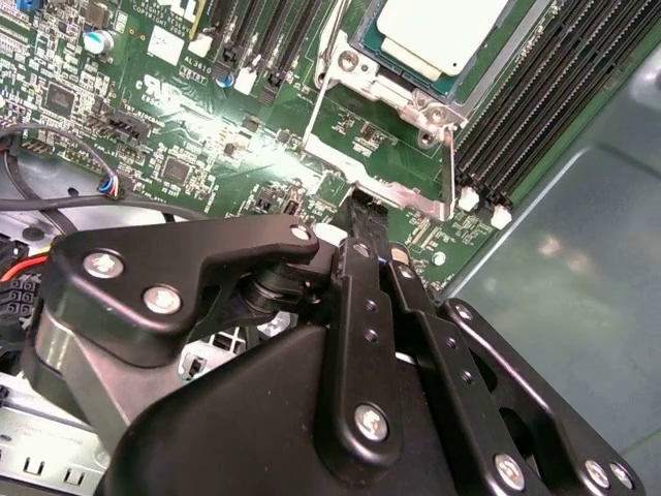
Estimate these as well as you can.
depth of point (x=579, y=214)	17.7 cm
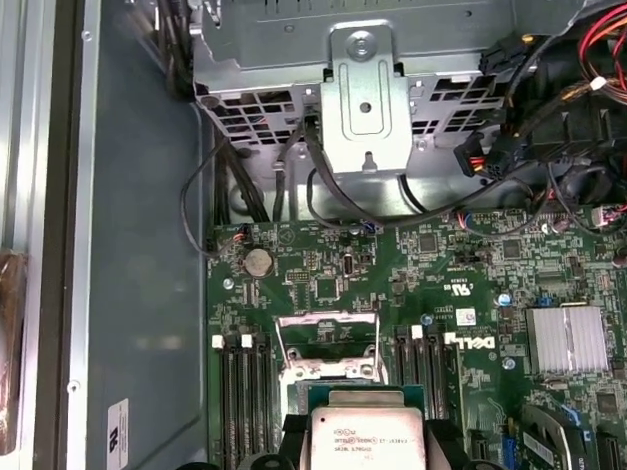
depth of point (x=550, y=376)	26.3 cm
